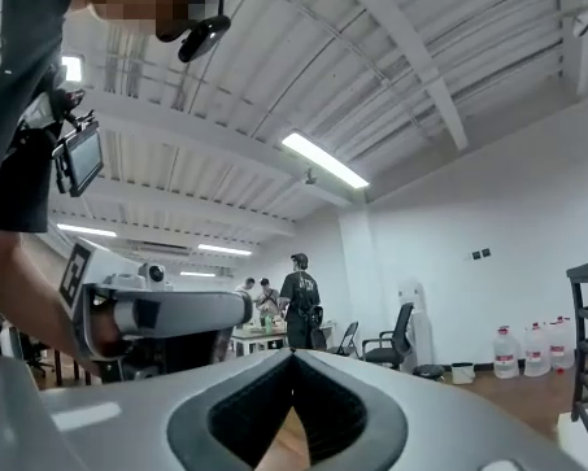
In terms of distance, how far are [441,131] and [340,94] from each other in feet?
4.643

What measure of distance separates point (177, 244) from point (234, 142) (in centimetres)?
315.0

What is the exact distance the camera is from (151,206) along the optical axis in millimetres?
2672

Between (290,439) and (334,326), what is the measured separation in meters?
2.126

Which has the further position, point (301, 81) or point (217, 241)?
point (217, 241)

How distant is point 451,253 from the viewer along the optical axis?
74.76 inches

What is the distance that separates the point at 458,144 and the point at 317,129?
1.656 metres

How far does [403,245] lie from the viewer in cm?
237.9

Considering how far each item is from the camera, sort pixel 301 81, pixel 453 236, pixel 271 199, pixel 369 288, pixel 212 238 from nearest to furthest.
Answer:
pixel 301 81
pixel 453 236
pixel 369 288
pixel 271 199
pixel 212 238

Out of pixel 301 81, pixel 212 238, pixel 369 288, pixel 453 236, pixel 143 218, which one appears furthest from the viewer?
pixel 212 238

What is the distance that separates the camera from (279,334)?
81.61 inches

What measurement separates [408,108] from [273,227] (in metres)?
2.859

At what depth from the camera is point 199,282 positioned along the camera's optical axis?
15.583 feet

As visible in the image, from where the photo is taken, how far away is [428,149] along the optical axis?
2212 mm

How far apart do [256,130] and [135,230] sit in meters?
3.482

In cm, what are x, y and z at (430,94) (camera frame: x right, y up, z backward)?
(119.3, 130.5, -137.2)

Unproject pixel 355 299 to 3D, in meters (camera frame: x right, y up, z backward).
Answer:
(0.899, -0.925, -2.707)

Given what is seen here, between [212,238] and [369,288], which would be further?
[212,238]

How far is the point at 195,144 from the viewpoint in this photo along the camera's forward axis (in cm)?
171.8

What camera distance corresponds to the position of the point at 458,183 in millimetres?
1919

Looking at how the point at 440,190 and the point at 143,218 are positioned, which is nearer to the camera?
the point at 440,190

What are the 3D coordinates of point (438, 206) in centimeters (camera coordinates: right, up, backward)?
(175.8, 39.0, -209.9)

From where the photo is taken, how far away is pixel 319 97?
1.719m
